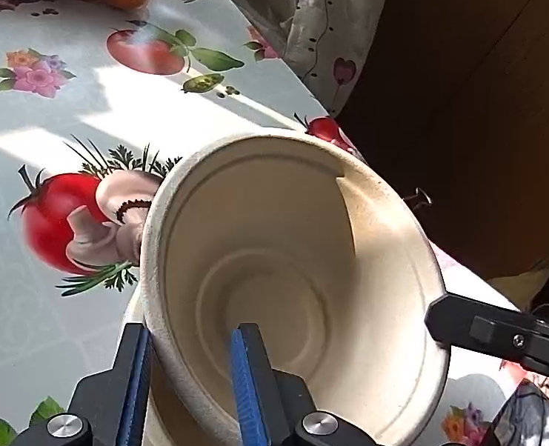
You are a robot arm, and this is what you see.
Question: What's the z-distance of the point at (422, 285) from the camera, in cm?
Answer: 19.2 cm

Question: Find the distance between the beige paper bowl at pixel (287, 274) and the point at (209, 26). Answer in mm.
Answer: 323 mm

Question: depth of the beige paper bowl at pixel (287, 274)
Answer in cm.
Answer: 20.5 cm

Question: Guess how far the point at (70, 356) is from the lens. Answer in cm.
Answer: 18.6 cm

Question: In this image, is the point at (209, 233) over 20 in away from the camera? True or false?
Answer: false

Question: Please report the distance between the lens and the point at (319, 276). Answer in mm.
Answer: 210 mm

